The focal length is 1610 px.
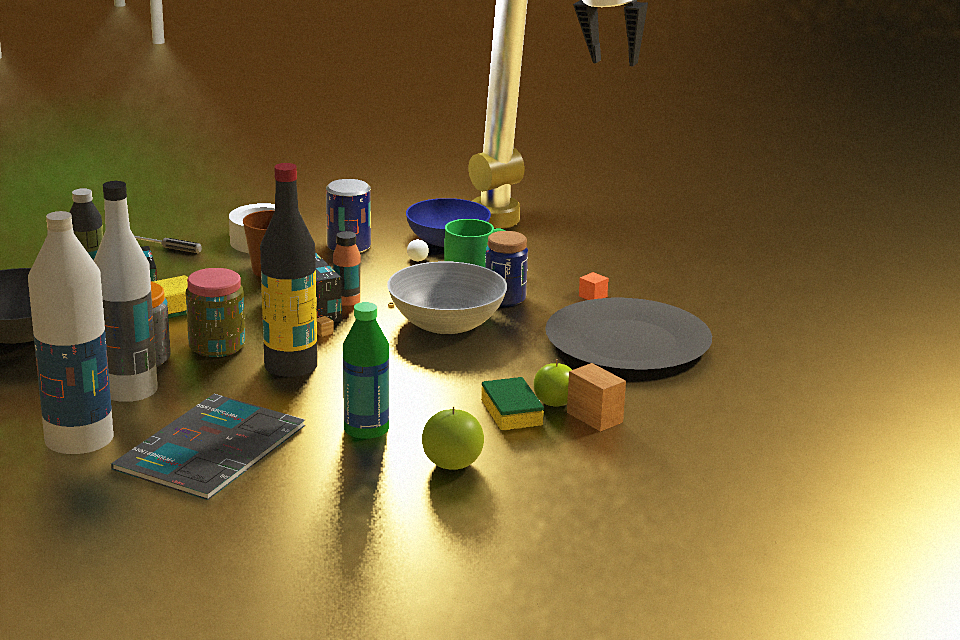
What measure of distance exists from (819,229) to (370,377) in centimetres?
108.7

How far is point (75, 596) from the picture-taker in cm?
178.2

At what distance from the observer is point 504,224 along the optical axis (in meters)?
2.799

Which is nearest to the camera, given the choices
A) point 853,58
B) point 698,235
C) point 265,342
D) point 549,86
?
point 265,342

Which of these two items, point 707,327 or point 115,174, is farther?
point 115,174

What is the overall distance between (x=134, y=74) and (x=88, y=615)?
206.6 cm

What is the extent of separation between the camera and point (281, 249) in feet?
7.209

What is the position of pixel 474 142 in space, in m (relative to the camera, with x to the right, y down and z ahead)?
(-0.011, -0.356, 3.226)

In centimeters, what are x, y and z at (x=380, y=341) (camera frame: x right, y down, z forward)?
(-12.9, 2.8, 207.8)

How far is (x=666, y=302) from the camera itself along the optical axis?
2541mm

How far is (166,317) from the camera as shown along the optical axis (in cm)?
228.1

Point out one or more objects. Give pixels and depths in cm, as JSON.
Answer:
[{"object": "block", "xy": [596, 397], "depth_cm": 214.1}, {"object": "bottle", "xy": [366, 375], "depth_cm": 208.1}]

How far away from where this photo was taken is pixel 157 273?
8.510 feet

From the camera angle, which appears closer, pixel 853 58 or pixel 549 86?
pixel 549 86

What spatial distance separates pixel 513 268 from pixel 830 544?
2.482 ft

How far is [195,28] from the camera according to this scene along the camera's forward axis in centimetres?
395.8

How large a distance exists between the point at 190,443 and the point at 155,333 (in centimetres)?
24.8

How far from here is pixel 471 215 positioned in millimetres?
2785
